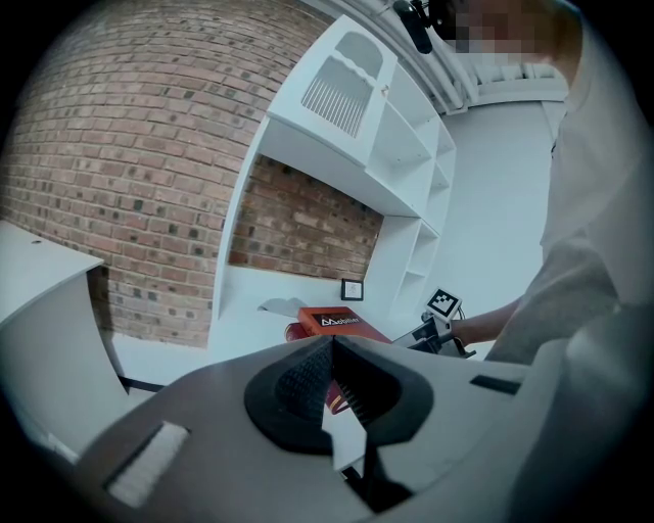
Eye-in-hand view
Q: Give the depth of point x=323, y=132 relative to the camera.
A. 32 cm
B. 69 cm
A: A. 32 cm
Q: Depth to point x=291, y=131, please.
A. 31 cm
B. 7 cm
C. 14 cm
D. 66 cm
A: A. 31 cm
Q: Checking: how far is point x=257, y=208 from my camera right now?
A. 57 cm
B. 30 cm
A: A. 57 cm
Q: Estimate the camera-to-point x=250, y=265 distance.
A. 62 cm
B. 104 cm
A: A. 62 cm
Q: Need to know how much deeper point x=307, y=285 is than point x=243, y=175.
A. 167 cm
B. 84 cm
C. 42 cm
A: C. 42 cm
